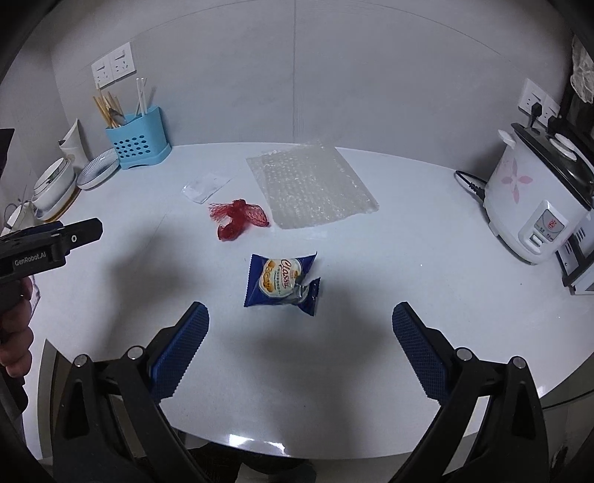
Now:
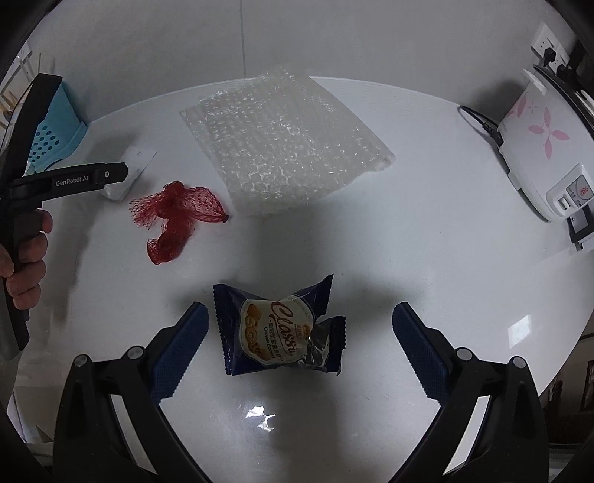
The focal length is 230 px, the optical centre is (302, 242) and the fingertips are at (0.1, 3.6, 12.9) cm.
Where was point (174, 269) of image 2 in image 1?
[231, 246]
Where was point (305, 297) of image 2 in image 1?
[299, 260]
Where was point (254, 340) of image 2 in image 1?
[267, 278]
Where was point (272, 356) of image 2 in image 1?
[275, 288]
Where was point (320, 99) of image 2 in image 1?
[338, 164]
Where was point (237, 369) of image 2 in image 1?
[251, 302]
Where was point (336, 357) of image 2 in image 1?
[310, 300]
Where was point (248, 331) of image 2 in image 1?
[265, 274]
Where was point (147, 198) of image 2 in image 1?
[221, 204]
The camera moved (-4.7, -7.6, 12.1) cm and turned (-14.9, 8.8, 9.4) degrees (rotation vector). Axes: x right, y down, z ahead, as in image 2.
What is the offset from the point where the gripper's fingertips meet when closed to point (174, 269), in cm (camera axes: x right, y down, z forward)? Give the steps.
Match in image 1: (231, 246)
Lens distortion: large, but it mostly cancels out here
With the camera's turn undone = (231, 246) rotated by (14.9, -8.8, -9.4) degrees = (184, 199)
Parallax in y = 199 - 269 = -70 px
Pixels from centre = 199 - 242 = -43 px
Depth = (focal length * move down - pixels from centre * move ahead) / parallax = (230 * (-7.6) - (-43) * 12.1) / (-70) = (-1748 - (-520.3)) / (-70) = -1227.7 / (-70) = 17.5 cm
Right of the camera: about -11.0 cm
Down from the camera: about 2.4 cm
From the fingertips = (right, down, depth) - fingertips = (-11.0, 2.4, 17.5) - (0.1, 3.6, 12.9) = (-11.1, -1.2, 4.6) cm
Between the fingers? no
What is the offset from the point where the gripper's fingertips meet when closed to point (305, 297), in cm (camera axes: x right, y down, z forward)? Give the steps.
Match in image 1: (299, 260)
Lens distortion: small
With the camera's turn undone = (299, 260) rotated by (14.9, -8.8, -9.4) degrees = (261, 203)
Parallax in y = 203 - 297 = -94 px
Pixels from centre = 203 - 242 = -39 px
Depth = (focal length * move down - pixels from centre * move ahead) / parallax = (230 * (-7.6) - (-39) * 12.1) / (-94) = (-1748 - (-471.9)) / (-94) = -1276.1 / (-94) = 13.6 cm
Right of the camera = (x - centre x) * depth / focal length = (305 - 302) * 13.6 / 230 = 0.2 cm
Down from the camera = (y - centre y) * depth / focal length = (297 - 242) * 13.6 / 230 = 3.3 cm
From the fingertips = (right, down, depth) - fingertips = (0.2, 3.3, 13.6) - (0.1, 3.6, 12.9) = (0.1, -0.3, 0.7) cm
Between the fingers? maybe
